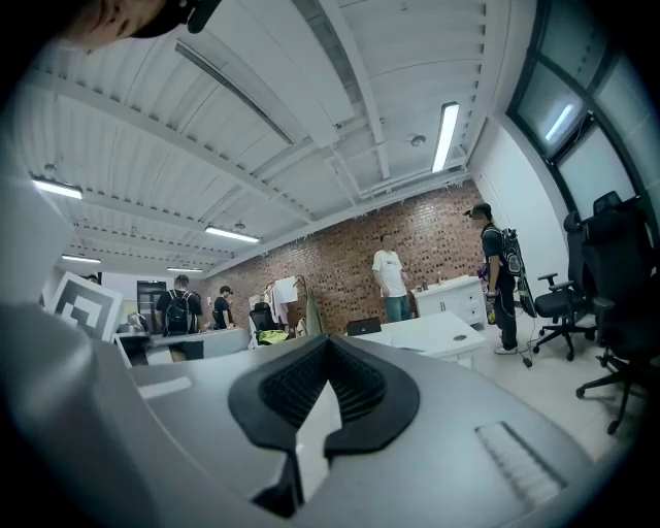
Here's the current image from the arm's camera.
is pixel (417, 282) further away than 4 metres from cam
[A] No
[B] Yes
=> A
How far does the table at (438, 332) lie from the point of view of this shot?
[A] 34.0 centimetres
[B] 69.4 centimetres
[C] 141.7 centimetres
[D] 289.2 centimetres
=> B
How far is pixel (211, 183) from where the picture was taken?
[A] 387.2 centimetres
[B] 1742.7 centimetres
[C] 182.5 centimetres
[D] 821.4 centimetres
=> C
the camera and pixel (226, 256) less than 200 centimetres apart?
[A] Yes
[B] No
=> B
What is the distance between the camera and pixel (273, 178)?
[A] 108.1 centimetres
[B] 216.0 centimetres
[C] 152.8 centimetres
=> B
